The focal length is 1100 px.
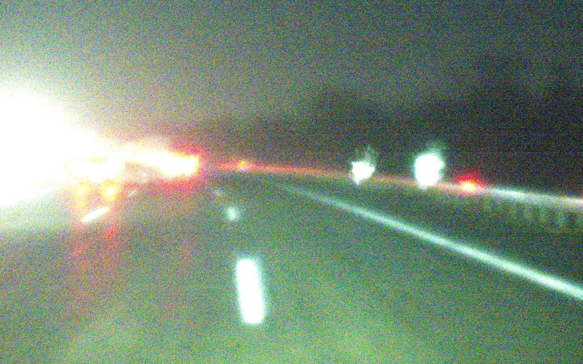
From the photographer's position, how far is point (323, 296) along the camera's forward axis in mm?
12270

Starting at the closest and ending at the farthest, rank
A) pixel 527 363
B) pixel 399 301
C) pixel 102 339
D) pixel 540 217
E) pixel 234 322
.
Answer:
pixel 527 363, pixel 102 339, pixel 234 322, pixel 399 301, pixel 540 217

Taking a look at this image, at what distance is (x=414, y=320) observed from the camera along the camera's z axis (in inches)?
411

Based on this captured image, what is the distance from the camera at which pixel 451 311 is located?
11.2 metres

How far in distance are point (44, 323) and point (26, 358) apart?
5.78ft

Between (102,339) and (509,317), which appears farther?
(509,317)

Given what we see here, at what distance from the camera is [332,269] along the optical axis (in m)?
15.5

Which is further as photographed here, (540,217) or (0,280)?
(540,217)

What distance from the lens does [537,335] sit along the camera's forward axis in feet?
31.8

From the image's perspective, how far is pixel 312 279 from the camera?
547 inches

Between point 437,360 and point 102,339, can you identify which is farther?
point 102,339

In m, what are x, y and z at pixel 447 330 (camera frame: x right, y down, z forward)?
(1.41, 1.33, 9.92)

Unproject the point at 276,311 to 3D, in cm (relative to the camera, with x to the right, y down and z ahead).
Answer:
(-15, 128, 1089)

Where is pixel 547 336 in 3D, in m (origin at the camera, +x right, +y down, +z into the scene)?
(2.23, 1.34, 9.57)

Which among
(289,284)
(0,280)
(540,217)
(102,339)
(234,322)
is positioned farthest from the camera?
(540,217)

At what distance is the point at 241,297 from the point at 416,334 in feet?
9.25

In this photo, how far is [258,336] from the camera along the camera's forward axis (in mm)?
9842

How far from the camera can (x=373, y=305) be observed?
11678mm

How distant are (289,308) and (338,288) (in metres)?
1.90

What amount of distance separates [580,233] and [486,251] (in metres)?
5.47

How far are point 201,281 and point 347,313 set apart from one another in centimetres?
302

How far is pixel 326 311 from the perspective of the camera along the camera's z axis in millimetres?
11166

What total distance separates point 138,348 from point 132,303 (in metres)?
2.76
